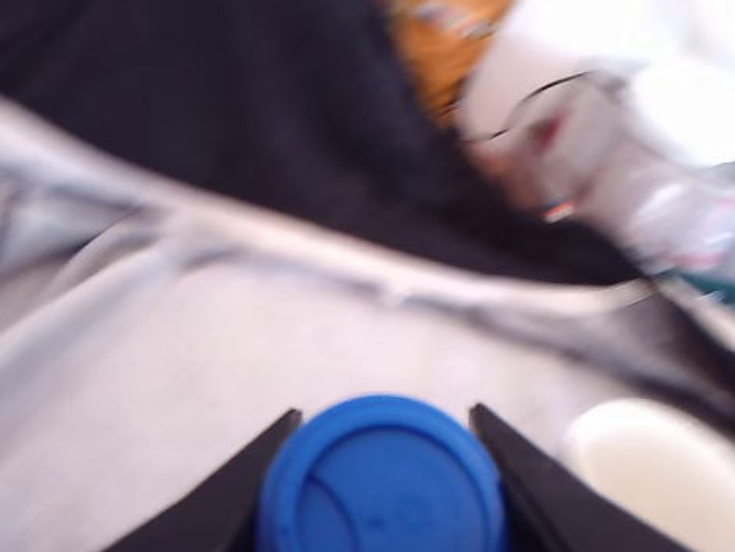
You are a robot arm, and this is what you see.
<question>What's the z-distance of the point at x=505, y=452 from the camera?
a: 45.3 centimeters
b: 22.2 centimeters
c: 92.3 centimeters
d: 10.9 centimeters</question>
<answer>d</answer>
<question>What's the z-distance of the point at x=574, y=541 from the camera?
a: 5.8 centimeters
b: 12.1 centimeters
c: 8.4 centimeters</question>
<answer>c</answer>
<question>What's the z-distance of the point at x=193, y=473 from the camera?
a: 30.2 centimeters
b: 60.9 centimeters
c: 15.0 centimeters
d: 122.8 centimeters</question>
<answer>a</answer>
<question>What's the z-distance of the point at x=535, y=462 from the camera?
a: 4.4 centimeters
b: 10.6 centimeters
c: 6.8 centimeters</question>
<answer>b</answer>
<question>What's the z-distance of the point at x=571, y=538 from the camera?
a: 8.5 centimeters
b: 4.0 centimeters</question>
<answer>a</answer>
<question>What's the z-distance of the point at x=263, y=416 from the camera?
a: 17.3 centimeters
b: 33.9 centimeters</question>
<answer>b</answer>
